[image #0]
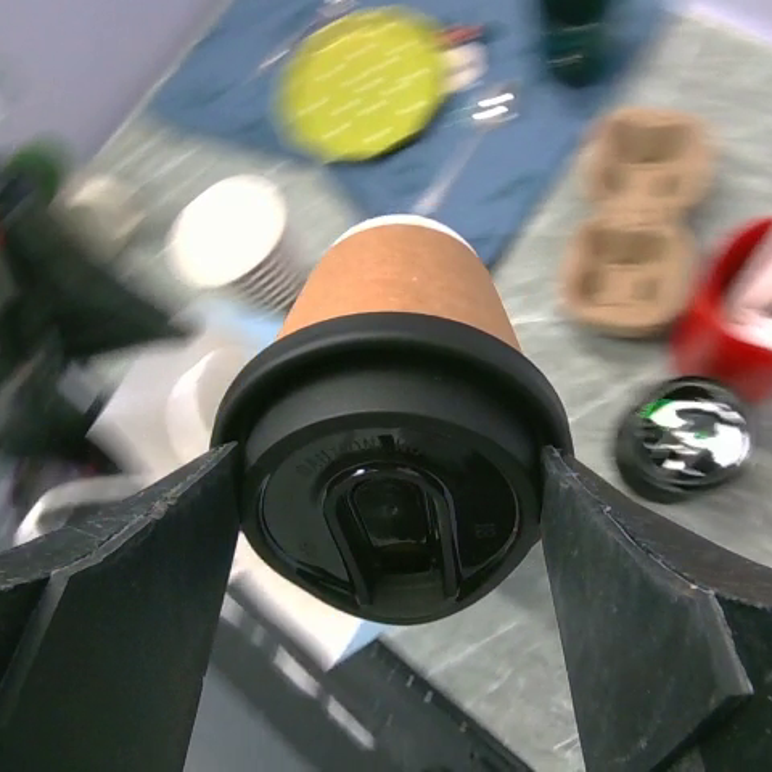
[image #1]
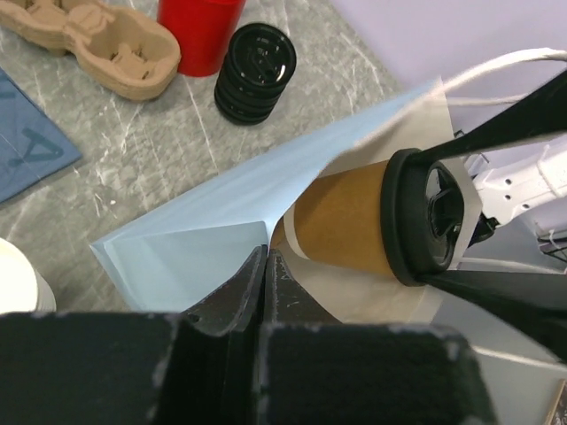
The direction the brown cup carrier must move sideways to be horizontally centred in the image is right.
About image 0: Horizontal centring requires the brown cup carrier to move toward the left.
